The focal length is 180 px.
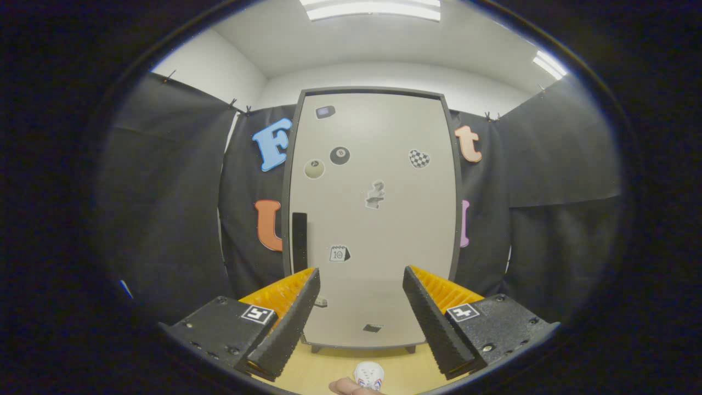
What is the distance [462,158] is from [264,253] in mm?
1431

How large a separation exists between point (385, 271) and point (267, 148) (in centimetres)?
111.5

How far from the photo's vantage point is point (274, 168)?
3.356 ft

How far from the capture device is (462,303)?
0.244ft

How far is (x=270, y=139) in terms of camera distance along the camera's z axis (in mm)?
1050

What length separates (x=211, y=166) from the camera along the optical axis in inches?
33.41

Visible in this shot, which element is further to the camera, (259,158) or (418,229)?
(259,158)

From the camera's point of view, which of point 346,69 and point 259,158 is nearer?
point 259,158

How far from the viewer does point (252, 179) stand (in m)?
1.022

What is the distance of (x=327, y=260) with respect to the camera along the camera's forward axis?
356mm

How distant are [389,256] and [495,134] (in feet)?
3.848

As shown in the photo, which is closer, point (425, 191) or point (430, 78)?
point (425, 191)

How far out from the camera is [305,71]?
1.490 meters

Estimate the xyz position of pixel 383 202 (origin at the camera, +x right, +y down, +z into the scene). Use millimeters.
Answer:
(57, 6, 363)

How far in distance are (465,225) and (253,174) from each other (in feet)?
4.662

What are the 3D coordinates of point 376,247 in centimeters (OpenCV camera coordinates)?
(4.2, 11.4, 35.4)

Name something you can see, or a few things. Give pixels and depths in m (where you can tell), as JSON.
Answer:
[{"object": "white shoe", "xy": [369, 375]}, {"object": "floor", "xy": [323, 368]}, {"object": "calendar sticker", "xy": [339, 254], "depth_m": 0.356}, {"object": "dark handle", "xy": [299, 241]}, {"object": "shoe cabinet", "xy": [373, 219], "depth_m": 0.361}]

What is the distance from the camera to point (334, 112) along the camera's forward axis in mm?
393
